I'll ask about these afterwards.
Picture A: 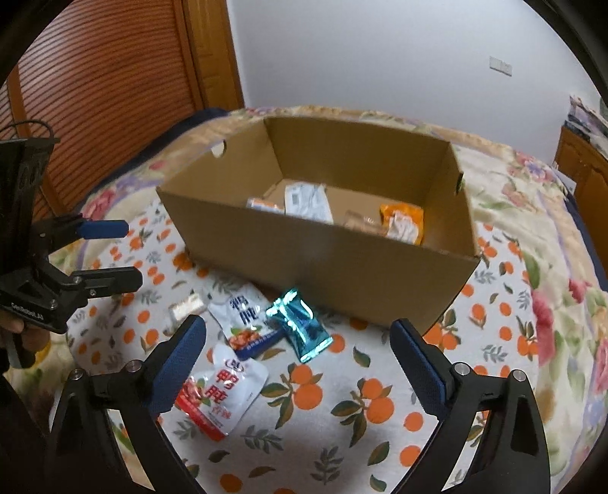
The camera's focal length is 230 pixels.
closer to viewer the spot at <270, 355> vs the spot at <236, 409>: The spot at <236, 409>.
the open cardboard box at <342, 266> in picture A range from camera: 6.8 in.
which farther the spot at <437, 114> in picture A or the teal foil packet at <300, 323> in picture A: The spot at <437, 114> in picture A.
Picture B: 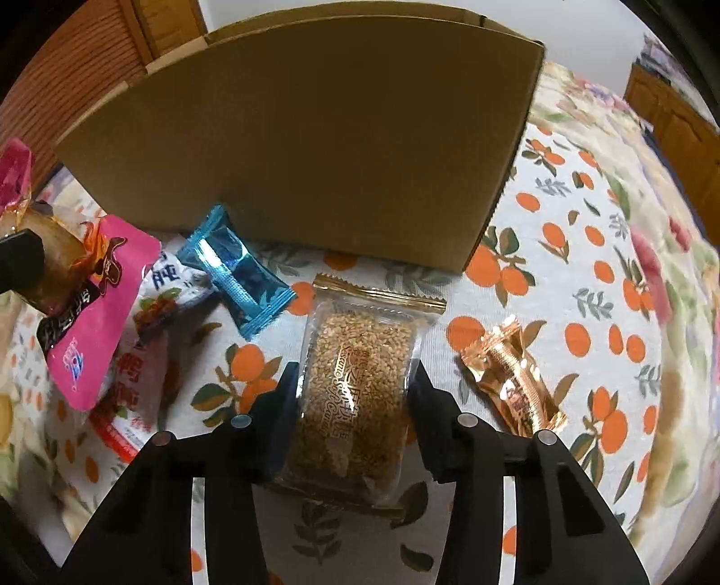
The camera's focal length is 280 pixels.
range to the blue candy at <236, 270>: 5.1 in.
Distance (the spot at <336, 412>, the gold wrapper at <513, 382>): 3.1 in.
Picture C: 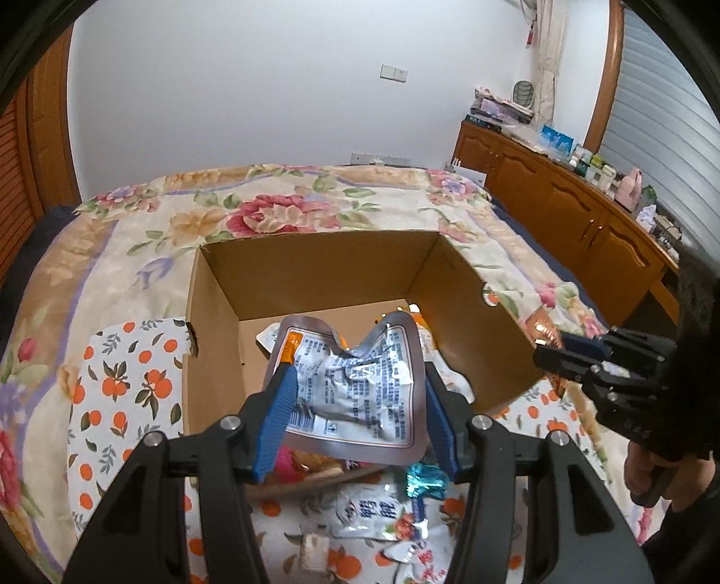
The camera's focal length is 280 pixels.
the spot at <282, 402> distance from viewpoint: 3.6 in.
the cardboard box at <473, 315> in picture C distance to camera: 12.4 in.
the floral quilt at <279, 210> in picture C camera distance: 24.9 in.
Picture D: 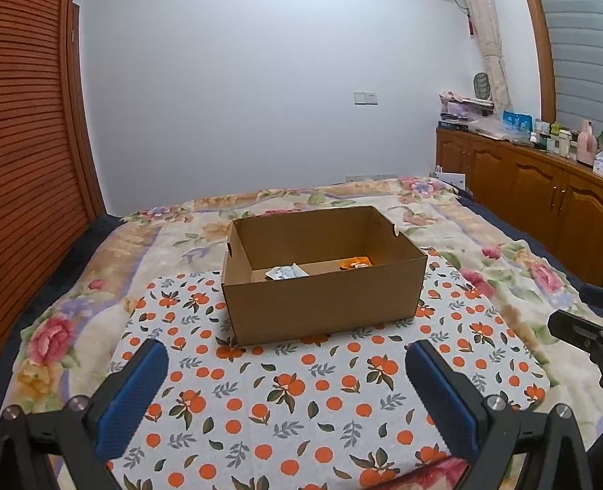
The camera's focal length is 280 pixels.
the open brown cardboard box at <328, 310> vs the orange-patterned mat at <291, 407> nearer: The orange-patterned mat.
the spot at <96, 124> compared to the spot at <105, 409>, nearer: The spot at <105, 409>.
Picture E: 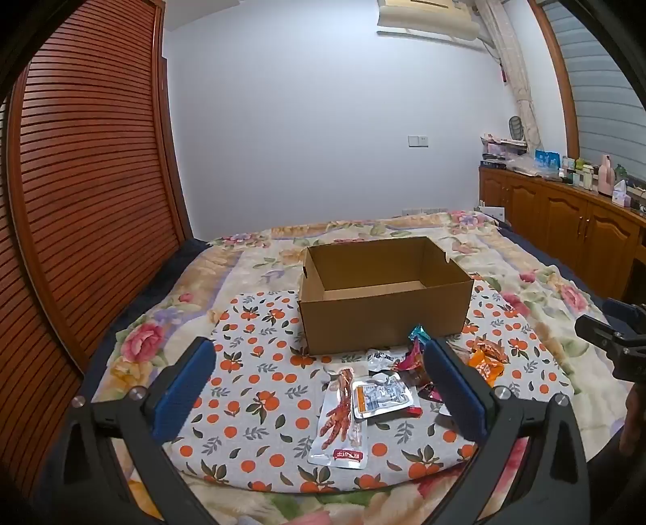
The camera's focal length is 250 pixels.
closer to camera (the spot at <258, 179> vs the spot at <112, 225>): The spot at <112, 225>.
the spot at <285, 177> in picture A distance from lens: 16.9 in.
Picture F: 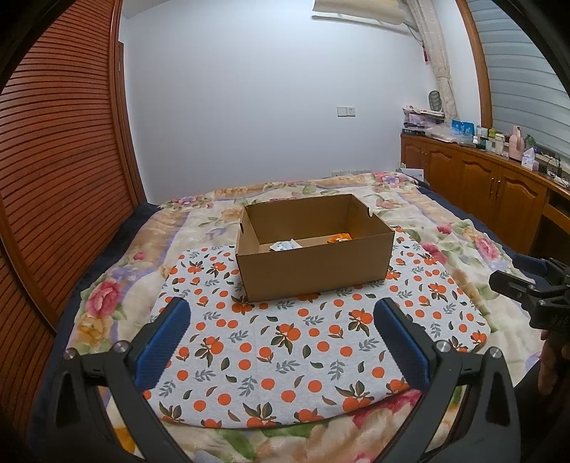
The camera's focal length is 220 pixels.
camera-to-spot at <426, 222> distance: 27.6 in.
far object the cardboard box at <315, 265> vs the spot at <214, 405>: The cardboard box at <315, 265>.
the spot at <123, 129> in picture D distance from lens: 61.4 in.
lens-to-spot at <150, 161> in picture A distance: 21.5 in.
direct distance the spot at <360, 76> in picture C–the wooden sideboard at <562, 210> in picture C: 52.0 in.
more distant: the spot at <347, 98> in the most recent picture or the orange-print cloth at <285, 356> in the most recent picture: The spot at <347, 98> in the most recent picture.
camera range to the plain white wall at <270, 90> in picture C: 44.2 in.
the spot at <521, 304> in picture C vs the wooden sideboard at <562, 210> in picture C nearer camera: The spot at <521, 304> in picture C.
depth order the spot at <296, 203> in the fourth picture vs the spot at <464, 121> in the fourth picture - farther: The spot at <464, 121> in the fourth picture.
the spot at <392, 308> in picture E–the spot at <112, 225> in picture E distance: 31.4 in.
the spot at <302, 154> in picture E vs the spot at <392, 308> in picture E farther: The spot at <302, 154> in picture E.
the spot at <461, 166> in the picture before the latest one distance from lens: 68.8 in.
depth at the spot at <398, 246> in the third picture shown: 14.0 in.
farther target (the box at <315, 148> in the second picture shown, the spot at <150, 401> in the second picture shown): The spot at <150, 401> in the second picture shown.
